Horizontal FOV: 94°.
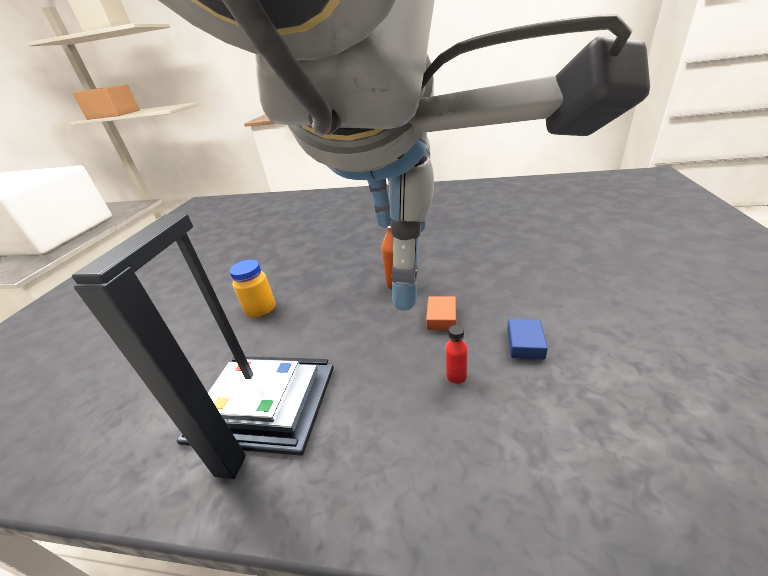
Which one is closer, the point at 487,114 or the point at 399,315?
the point at 487,114

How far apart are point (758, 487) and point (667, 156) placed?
2.741 metres

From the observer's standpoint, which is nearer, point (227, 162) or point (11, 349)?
point (11, 349)

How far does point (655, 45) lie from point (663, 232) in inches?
92.47

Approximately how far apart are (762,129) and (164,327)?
3414 mm

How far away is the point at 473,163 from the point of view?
11.306 feet

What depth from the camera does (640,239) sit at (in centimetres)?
93.6

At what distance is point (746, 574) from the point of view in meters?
0.379

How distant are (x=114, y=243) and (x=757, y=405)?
257.3 cm

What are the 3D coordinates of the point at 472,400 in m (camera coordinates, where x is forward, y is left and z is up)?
(0.596, -0.146, -0.186)

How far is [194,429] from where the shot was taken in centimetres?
46.2

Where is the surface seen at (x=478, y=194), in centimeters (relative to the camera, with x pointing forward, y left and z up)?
(131.3, -34.5, 34.1)

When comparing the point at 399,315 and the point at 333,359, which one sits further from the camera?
the point at 399,315

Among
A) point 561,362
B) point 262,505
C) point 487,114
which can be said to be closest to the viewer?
point 487,114

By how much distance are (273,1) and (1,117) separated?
4292 mm

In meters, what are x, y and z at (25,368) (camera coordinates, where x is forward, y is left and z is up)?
(0.803, 0.800, -0.180)

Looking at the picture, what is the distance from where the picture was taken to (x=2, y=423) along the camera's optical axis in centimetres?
67.7

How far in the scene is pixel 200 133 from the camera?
368.9 cm

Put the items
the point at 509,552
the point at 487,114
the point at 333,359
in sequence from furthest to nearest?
the point at 333,359
the point at 509,552
the point at 487,114

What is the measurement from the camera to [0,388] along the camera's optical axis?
0.758 metres

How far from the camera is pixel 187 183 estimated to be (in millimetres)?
4048

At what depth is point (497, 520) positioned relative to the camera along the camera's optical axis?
1.470 ft

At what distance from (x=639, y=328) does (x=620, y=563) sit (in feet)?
1.399
